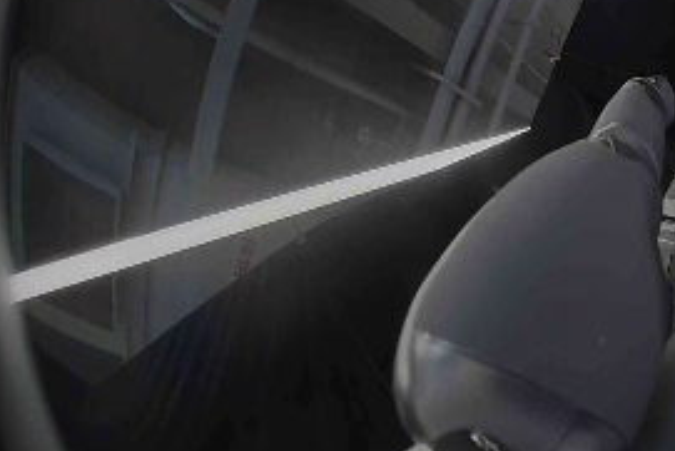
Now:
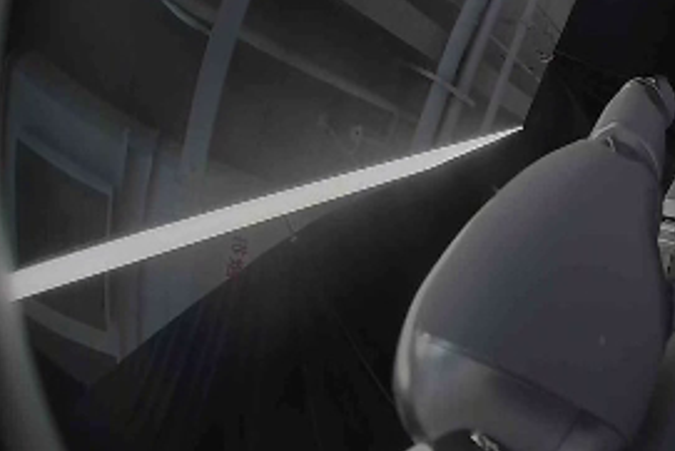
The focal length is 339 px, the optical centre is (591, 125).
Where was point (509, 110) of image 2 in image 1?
[516, 111]
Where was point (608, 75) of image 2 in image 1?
[614, 76]
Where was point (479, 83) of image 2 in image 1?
[486, 84]
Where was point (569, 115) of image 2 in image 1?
[576, 116]
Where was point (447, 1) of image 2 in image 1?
[453, 2]
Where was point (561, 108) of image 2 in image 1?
[568, 109]
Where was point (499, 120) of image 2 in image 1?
[506, 121]
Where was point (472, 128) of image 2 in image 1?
[479, 129]
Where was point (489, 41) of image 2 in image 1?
[495, 42]
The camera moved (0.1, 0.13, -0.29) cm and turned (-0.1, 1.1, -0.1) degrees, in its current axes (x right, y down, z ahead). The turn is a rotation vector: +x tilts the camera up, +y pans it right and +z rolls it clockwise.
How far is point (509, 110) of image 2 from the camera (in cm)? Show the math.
In image 1: (516, 111)
Lens distortion: small
Corrected for the turn = (516, 111) rotated by (0.1, -1.1, 0.1) degrees = (509, 110)
Parallax in x = 509 - 509 = 0 px, too small to triangulate
Estimated depth ≈ 324.8 cm
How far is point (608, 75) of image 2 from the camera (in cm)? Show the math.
In image 1: (614, 76)
Lens distortion: too large to triangulate
Estimated depth ≈ 145.8 cm
